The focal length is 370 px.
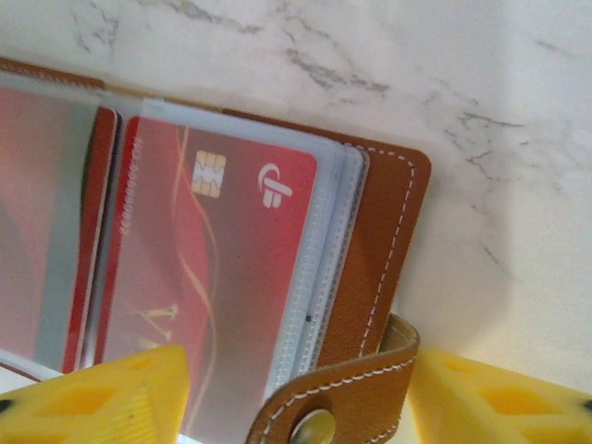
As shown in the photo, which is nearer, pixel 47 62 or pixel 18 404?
pixel 18 404

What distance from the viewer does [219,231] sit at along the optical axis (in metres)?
0.094

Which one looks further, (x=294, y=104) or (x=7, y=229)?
(x=7, y=229)

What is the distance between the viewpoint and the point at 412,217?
0.277 ft

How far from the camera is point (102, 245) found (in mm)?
106

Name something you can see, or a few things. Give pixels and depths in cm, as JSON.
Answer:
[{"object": "red card", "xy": [212, 277], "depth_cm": 9.6}]

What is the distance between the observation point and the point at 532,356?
0.086 metres

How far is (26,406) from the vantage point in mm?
62

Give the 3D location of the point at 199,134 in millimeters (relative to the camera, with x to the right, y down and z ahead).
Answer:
(-25, -23, 94)

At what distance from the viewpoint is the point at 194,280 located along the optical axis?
0.097m

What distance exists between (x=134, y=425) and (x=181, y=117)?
0.071 m

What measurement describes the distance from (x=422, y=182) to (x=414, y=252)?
0.062 ft

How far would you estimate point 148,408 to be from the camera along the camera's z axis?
0.234 feet

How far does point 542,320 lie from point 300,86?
84 millimetres

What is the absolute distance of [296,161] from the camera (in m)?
0.088

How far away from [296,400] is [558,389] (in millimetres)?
49

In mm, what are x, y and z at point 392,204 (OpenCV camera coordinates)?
(22, -5, 84)

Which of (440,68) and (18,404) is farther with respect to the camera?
(440,68)
